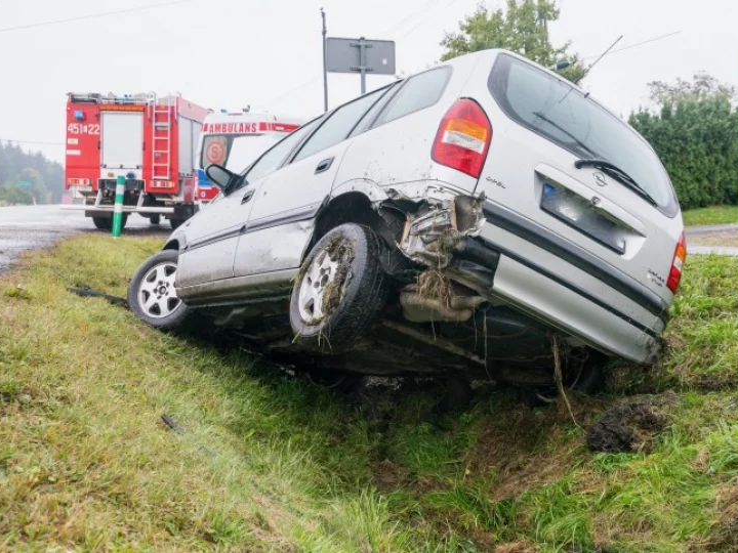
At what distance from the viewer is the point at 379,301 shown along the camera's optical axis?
3.92 m

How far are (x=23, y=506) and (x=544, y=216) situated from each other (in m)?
2.42

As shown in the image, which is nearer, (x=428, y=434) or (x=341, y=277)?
(x=341, y=277)

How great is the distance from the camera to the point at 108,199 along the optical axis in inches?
688

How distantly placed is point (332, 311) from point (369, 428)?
6.40 feet

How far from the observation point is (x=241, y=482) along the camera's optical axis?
3732 millimetres

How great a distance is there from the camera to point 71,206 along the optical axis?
18594 mm

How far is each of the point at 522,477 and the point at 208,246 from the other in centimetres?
272

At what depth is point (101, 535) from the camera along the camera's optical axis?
102 inches

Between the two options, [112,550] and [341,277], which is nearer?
[112,550]

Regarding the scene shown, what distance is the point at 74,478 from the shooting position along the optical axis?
2.94 metres

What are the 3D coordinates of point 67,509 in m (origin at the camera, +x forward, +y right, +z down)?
(2.68, -0.96, 0.74)

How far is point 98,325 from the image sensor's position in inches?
224

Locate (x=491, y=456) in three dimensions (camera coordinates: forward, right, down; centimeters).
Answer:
(490, 73, 107)

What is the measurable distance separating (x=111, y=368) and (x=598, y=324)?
2708mm

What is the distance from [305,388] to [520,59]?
308 centimetres

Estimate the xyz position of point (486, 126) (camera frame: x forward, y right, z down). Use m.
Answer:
(3.74, 0.53, -0.68)

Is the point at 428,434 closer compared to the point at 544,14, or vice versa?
the point at 428,434

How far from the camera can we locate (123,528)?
8.87 feet

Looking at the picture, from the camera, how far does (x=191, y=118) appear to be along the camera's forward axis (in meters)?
18.4

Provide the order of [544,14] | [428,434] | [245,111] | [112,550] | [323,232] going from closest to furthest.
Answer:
[112,550] < [323,232] < [428,434] < [245,111] < [544,14]

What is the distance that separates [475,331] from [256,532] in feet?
5.28

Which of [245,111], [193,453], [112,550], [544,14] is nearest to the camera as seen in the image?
[112,550]
